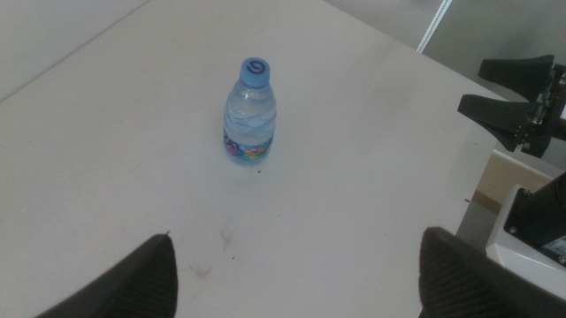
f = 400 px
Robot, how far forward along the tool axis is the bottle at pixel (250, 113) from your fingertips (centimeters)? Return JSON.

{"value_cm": 35.0}

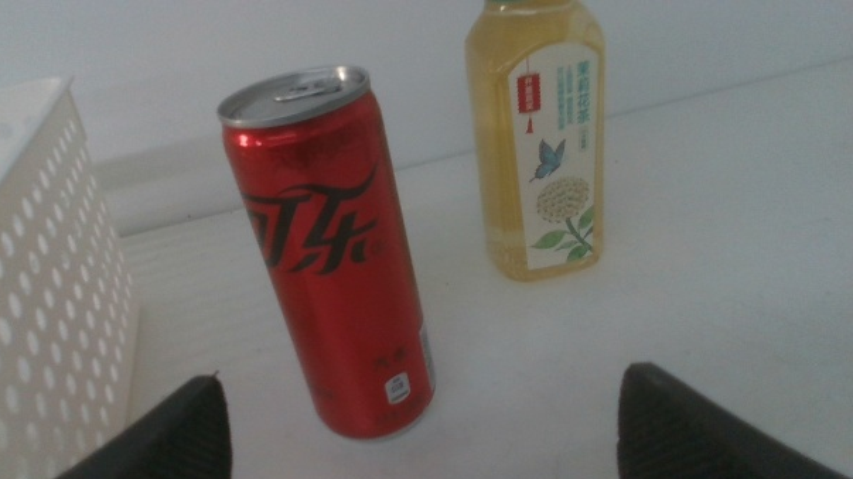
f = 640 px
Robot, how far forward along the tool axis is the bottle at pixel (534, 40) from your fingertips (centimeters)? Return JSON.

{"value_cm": 20.0}

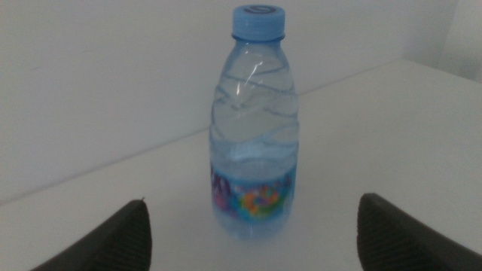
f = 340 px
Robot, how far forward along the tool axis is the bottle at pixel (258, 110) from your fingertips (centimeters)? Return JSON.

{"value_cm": 9.7}

